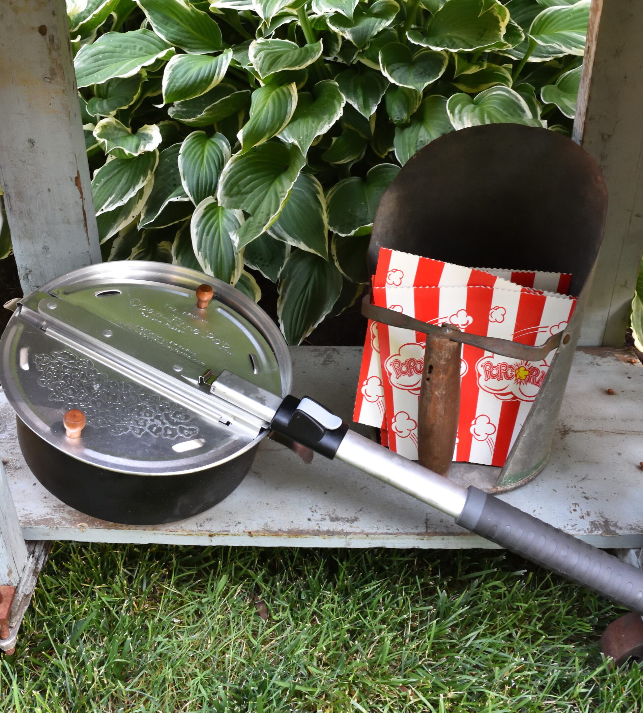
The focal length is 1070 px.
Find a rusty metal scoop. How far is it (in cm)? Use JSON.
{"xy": [493, 229], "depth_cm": 100.6}
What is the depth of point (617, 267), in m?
1.107
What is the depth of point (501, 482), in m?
0.946
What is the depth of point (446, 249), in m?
1.020
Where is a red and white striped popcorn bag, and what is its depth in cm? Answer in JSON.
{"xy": [479, 367], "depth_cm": 95.2}
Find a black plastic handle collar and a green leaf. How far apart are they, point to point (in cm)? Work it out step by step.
Black plastic handle collar: pixel (307, 428), depth ≈ 86.3 cm
Green leaf: pixel (259, 185), depth ≈ 110.9 cm
Offset in the image plane ≈ 24.1 cm
Depth offset = 110.9 − 86.3 = 24.6 cm
Straight-line distance = √(offset in the image plane² + depth offset²) = √(24.1² + 24.6²) = 34.4 cm
